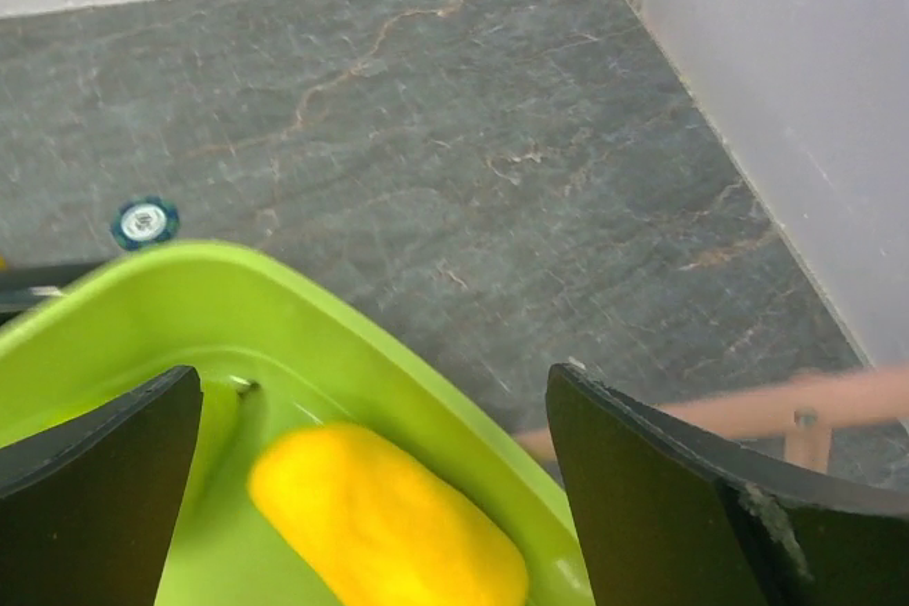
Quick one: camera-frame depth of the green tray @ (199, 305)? 0.28 m
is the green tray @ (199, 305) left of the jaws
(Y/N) Y
